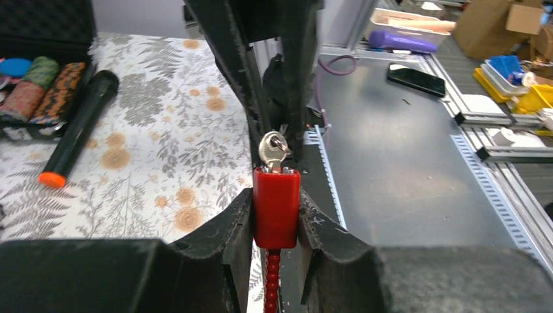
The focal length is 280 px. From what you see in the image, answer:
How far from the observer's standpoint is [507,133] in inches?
27.90

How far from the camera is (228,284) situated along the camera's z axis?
0.235ft

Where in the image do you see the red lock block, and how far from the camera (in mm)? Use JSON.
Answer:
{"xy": [276, 208], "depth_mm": 110}

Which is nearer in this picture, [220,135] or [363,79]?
[220,135]

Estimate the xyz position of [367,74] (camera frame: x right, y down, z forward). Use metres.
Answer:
(0.243, -0.230, 0.757)

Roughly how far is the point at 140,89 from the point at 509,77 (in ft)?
9.218

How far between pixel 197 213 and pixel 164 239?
0.061m

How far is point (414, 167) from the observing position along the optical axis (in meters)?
0.593

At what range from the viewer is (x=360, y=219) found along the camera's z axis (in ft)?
1.631

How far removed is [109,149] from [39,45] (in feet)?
0.906

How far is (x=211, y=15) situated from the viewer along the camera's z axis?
0.355 feet

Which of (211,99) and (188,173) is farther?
(211,99)

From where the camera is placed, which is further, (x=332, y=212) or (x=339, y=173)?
(x=339, y=173)

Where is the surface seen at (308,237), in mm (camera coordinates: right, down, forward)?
(9, 24, 85)

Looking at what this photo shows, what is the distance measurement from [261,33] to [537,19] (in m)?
3.442

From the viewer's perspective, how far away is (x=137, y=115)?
21.36 inches

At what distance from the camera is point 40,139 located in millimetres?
472

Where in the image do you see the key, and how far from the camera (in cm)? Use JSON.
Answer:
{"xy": [274, 150], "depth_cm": 12.3}

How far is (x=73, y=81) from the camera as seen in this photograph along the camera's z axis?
516 mm
